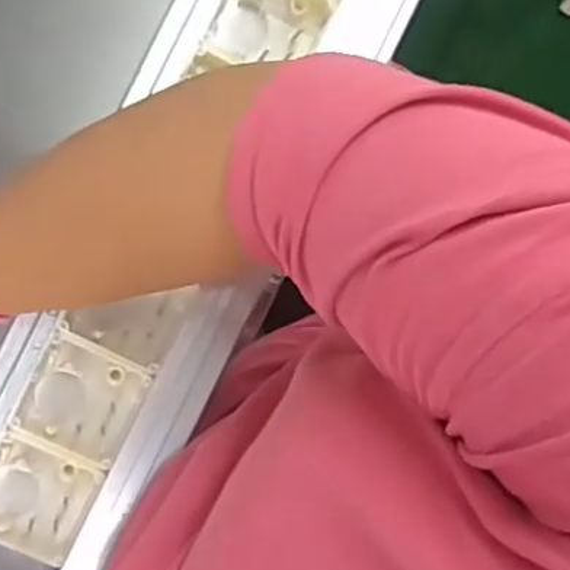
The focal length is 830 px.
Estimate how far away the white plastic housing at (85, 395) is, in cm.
39.4
